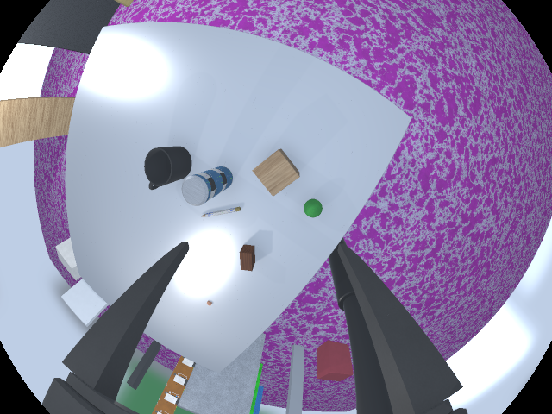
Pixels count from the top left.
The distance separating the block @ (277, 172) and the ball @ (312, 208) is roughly 0.10 m.
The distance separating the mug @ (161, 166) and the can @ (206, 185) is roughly 0.22 m.
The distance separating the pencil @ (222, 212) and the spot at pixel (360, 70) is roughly 1.06 m.
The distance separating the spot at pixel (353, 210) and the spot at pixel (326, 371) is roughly 1.64 m.
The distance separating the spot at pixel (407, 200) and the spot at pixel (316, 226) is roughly 0.94 m.
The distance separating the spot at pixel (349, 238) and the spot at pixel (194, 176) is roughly 1.06 m.
